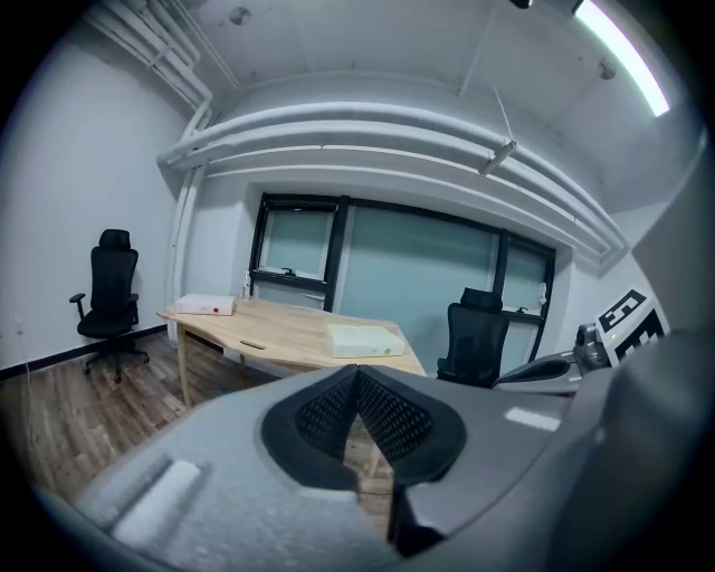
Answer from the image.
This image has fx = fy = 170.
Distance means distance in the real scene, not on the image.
Euclidean the point at (x=206, y=349)–the point at (x=352, y=245):
2.05 m
the point at (x=206, y=349) range from camera:
1.50 m
depth to the point at (x=493, y=203):
1.17 m
sensor-to-point at (x=286, y=341) distance:
0.71 m
estimated 3D distance, the point at (x=289, y=160) to the point at (x=493, y=203):
1.87 m
viewer distance to the point at (x=352, y=245):
1.66 m
the point at (x=438, y=161) depth from viewpoint:
1.08 m
